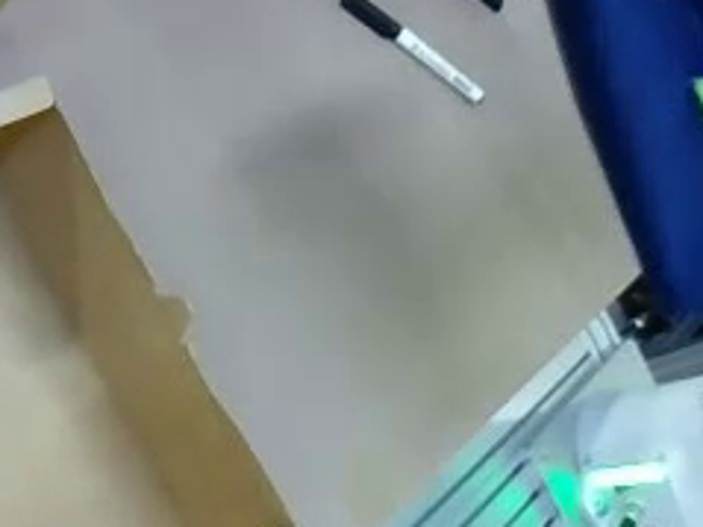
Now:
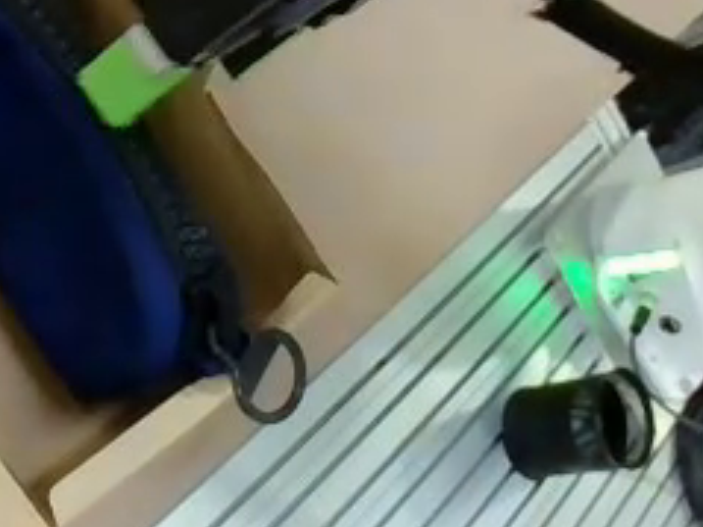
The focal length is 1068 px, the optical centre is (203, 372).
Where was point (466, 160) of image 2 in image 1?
[447, 387]
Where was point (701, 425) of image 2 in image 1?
out of view
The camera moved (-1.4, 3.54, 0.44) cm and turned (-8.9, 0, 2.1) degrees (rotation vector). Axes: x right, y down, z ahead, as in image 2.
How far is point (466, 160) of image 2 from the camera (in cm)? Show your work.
Same point in image 1: (447, 387)
Lens distortion: too large to triangulate
Depth by eye ≈ 67.4 cm
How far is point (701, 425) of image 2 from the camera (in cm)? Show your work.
Same point in image 1: out of view, so can't triangulate
Depth by eye ≈ 102.6 cm
